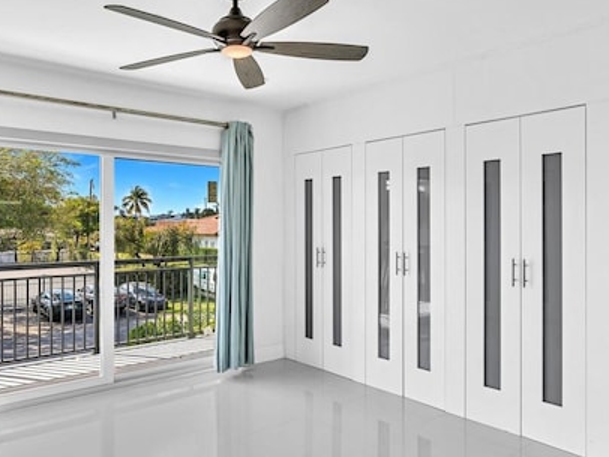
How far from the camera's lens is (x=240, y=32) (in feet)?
8.25

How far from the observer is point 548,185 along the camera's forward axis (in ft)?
11.4

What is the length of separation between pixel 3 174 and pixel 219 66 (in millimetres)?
1899

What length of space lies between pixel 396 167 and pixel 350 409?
6.44ft

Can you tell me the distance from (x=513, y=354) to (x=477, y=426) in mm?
578

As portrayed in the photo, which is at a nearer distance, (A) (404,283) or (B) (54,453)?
(B) (54,453)

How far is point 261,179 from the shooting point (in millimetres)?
5363

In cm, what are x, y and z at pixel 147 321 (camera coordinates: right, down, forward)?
(-163, 97, 548)

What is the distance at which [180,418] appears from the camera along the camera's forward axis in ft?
12.5

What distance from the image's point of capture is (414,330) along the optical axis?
428cm

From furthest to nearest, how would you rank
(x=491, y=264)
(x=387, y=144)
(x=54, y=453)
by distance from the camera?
(x=387, y=144) > (x=491, y=264) > (x=54, y=453)

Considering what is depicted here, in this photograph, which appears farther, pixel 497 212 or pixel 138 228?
pixel 138 228

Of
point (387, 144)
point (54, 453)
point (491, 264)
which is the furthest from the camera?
point (387, 144)

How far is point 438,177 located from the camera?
409cm

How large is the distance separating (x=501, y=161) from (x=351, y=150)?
1.46 m

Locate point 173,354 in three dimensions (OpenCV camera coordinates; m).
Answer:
(-1.38, 1.33, 5.53)

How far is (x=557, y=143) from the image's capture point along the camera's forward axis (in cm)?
340

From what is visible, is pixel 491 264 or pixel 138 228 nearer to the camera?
pixel 491 264

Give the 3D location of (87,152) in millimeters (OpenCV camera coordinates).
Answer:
(-1789, -628, 4362)

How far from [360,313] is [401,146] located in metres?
1.50

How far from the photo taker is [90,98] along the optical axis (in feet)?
14.0

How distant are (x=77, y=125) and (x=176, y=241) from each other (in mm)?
1539

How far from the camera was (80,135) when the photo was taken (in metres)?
4.24
